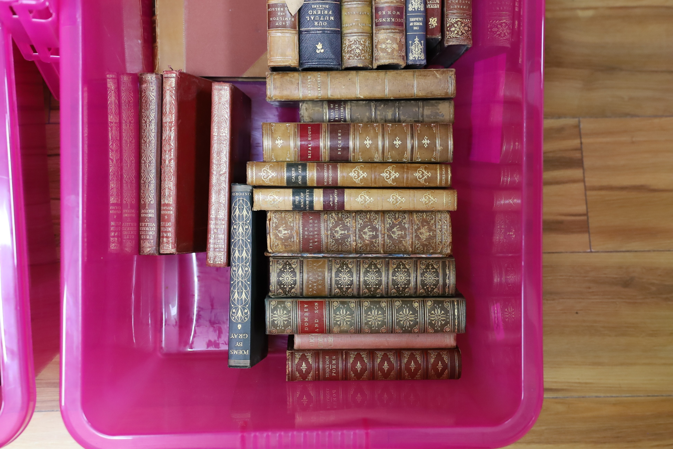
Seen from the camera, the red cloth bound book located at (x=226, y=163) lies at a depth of 44.6 centimetres.
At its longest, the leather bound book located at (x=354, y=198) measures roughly 18.2 centimetres.
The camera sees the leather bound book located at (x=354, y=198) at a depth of 43.9 centimetres.
